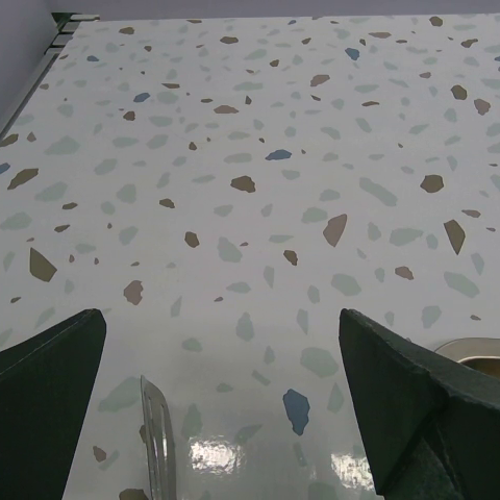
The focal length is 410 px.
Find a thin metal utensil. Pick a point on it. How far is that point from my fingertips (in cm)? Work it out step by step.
Where the fingertips would meet: pixel (220, 320), depth ≈ 14.8 cm
Thin metal utensil: pixel (156, 410), depth ≈ 20.4 cm
Ahead = object depth - fingertip depth = 20.4 - 14.8 = 5.6 cm
Right of the fingertips ≈ -3.5 cm
Down from the fingertips ≈ 5.5 cm
Straight-line distance = sqrt(ahead^2 + right^2 + down^2) = sqrt(5.6^2 + (-3.5)^2 + 5.5^2) = 8.6 cm
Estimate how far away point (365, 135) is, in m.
0.311
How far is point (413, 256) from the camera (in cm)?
24.6
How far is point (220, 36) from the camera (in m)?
0.410
